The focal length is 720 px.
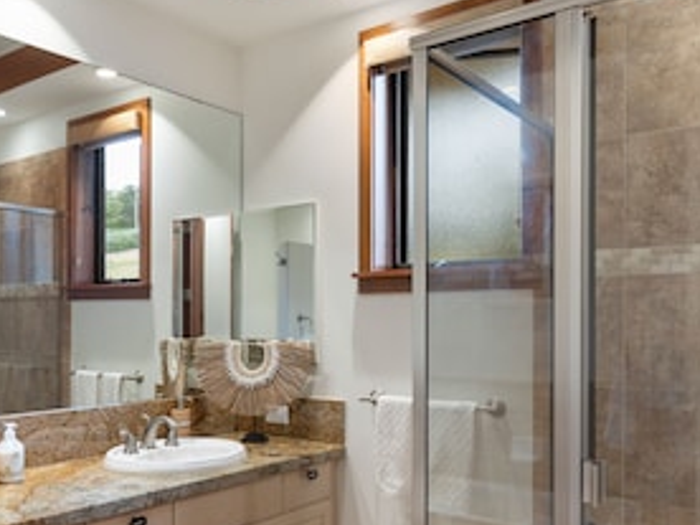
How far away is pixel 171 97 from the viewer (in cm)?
281

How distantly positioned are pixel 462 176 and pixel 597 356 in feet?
1.83

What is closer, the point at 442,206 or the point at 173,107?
the point at 442,206

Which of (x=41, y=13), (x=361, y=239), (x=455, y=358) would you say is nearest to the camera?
(x=455, y=358)

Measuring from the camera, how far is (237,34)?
3.03 meters

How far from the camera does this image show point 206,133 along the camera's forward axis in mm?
2966

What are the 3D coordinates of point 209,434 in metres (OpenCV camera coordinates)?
(-0.58, 0.71, 2.83)

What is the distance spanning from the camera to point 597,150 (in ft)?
5.59

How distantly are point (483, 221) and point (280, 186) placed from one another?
1283 millimetres

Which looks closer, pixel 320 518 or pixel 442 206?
pixel 442 206

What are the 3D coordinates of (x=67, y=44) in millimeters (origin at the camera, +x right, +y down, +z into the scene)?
(-953, -719, 2390)

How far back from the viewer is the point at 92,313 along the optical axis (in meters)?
2.48

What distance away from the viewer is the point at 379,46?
276cm

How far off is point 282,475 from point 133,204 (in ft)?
3.79

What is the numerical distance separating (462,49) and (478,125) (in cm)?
18

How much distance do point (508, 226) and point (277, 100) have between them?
149cm

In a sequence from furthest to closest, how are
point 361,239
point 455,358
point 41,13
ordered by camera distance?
point 361,239
point 41,13
point 455,358

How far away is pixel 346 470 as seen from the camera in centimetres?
274

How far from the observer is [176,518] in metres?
2.00

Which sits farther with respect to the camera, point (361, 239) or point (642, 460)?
point (361, 239)

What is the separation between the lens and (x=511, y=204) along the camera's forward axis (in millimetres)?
1846

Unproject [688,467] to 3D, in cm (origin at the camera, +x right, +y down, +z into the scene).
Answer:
(93, 58, 206)

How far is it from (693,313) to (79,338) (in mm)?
1916
